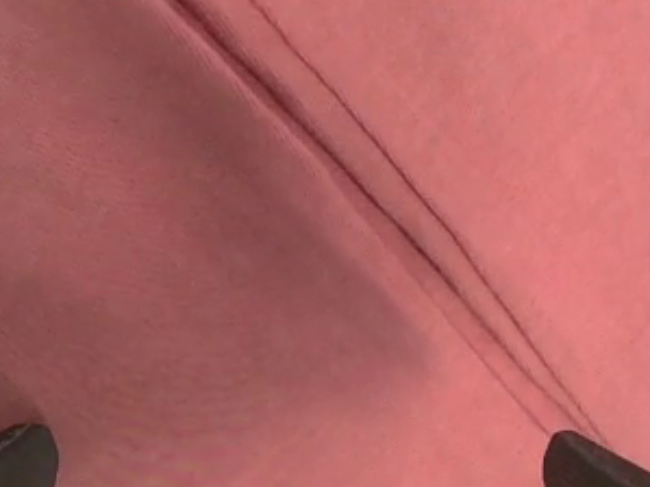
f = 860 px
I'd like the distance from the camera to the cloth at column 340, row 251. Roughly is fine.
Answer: 16 centimeters
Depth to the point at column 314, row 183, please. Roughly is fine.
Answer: 16 centimeters
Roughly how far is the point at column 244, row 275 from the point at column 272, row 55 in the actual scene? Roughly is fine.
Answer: 4 centimeters
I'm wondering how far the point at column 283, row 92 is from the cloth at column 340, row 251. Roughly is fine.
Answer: 3 centimeters
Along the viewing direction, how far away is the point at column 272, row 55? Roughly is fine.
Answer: 15 centimeters
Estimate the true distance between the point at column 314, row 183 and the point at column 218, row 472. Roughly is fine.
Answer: 6 centimeters
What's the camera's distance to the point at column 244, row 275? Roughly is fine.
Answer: 16 centimeters
